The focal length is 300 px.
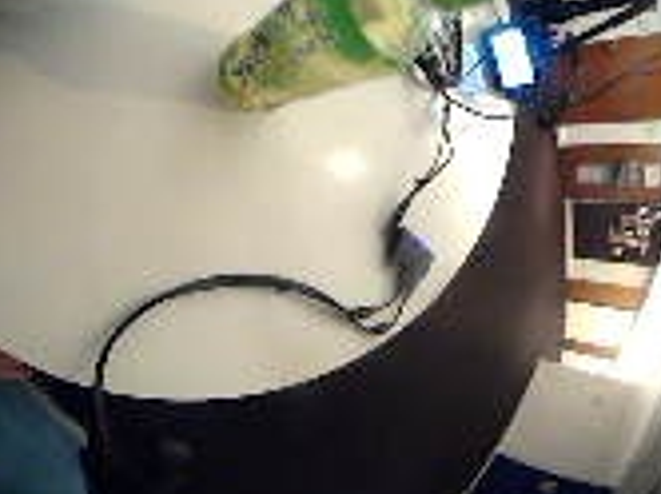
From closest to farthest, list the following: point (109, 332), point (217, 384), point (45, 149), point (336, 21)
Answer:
point (336, 21) < point (45, 149) < point (109, 332) < point (217, 384)

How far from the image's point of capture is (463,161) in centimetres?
50.1

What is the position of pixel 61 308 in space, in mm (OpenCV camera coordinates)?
(-175, 56, 160)

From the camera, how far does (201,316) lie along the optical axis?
23.2 cm

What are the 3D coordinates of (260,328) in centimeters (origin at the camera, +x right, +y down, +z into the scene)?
(-6.1, 7.5, 27.2)

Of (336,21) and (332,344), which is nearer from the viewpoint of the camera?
(336,21)

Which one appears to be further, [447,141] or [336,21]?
[447,141]

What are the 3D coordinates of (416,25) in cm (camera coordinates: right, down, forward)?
(3.5, -8.2, 9.2)

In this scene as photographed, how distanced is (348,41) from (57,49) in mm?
188

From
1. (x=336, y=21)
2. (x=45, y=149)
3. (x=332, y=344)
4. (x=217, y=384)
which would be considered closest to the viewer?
(x=336, y=21)

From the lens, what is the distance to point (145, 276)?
19.7 centimetres

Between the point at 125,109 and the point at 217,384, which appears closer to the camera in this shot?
the point at 125,109

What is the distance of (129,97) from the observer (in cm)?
15.9

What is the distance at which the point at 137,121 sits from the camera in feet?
0.548

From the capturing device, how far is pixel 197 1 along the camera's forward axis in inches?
6.54

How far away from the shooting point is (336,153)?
0.294m

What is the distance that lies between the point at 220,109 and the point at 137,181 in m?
0.084

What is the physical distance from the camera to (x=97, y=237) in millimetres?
169

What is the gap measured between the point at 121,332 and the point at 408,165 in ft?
1.176

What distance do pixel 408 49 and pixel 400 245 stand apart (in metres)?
0.284

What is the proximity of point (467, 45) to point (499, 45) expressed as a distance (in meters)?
0.085

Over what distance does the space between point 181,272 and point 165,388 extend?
0.324 ft

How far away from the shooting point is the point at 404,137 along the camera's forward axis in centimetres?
36.8
